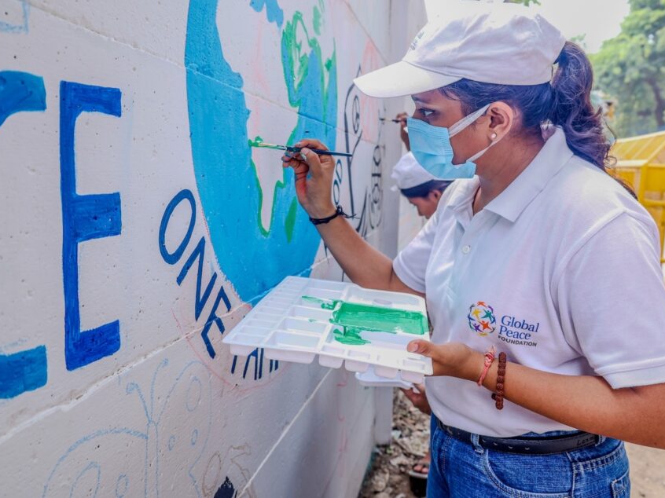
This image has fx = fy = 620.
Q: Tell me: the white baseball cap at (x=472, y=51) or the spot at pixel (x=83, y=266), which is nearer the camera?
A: The spot at pixel (x=83, y=266)
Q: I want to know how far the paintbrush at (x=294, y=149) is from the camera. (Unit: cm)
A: 94.8 cm
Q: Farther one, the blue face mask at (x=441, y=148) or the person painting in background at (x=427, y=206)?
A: The person painting in background
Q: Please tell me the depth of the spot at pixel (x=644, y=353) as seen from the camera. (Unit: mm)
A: 715 mm
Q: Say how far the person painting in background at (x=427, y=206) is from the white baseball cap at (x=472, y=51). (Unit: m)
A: 0.937 m
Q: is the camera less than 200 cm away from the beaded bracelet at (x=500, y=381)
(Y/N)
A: Y
